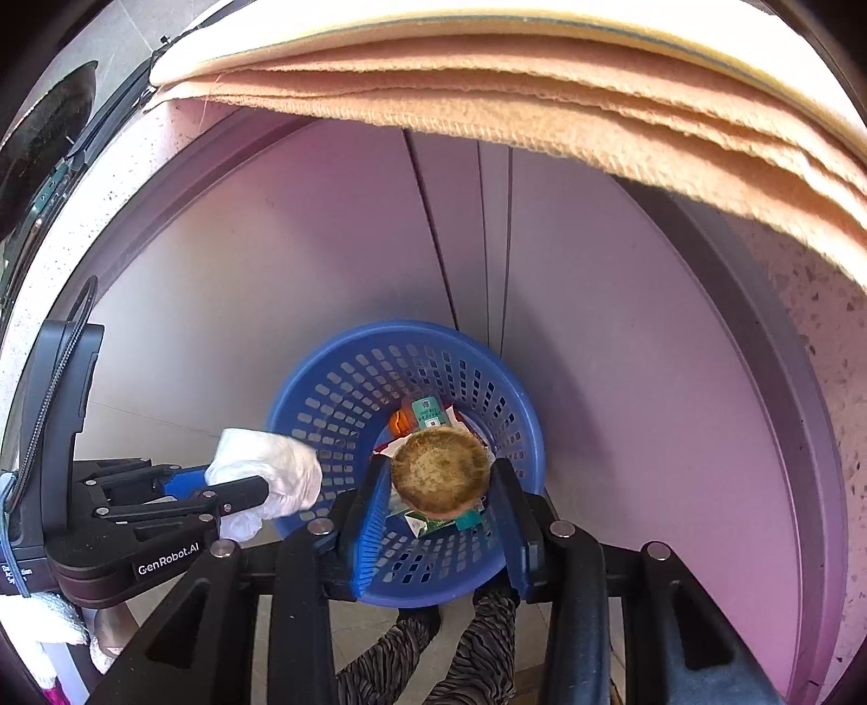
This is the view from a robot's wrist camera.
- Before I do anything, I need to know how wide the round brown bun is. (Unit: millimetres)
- Roughly 34 millimeters
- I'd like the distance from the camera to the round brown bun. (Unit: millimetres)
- Roughly 113 millimeters
